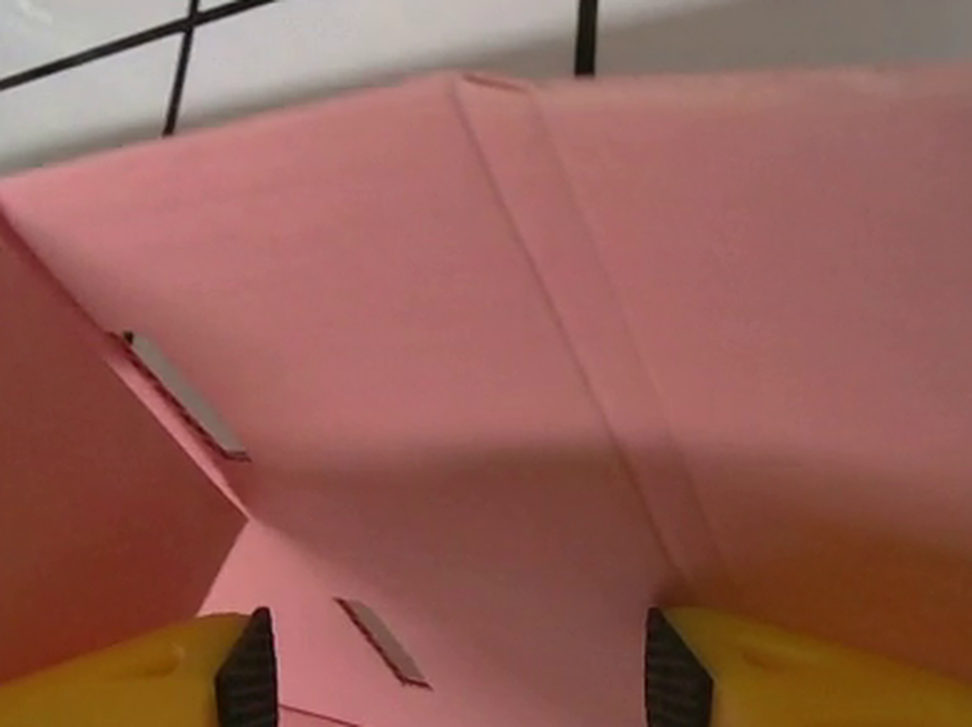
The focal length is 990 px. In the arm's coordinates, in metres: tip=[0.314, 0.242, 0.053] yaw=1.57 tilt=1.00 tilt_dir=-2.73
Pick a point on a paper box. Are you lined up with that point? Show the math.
Paper box: at (845, 356)
Where the gripper would land if lowered vertically: (565, 671)
Offset right in the image ≈ 0.042 m
Offset up in the image ≈ 0.016 m
Image right, in the arm's axes = (cos(yaw), sin(yaw)) = (cos(1.57), sin(1.57)) = (0.001, 1.000)
Image up, in the arm's axes = (-sin(yaw), cos(yaw)) = (-1.000, 0.001)
Move = offset right * image right + offset up * image up = 0.042 * (0.001, 1.000) + 0.016 * (-1.000, 0.001) = (-0.016, 0.042) m
New position = tip + move = (0.314, 0.242) + (-0.016, 0.042) = (0.298, 0.284) m
Distance to move = sqrt((-0.016)^2 + 0.042^2) = 0.045 m
Lined up (within 0.02 m)? 0.045 >= 0.02, so no
